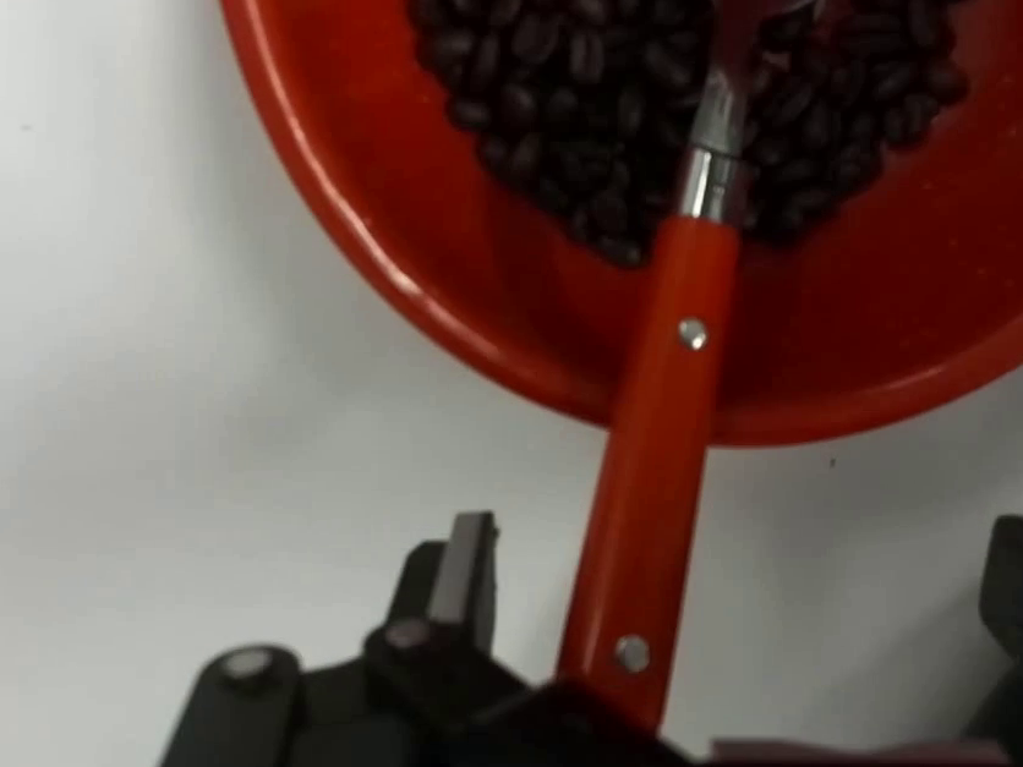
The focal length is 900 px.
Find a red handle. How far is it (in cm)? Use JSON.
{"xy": [629, 589], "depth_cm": 11.7}
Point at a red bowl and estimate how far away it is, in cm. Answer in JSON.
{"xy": [966, 261], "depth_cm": 15.5}
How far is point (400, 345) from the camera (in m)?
0.205
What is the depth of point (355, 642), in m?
0.227
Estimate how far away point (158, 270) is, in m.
0.198
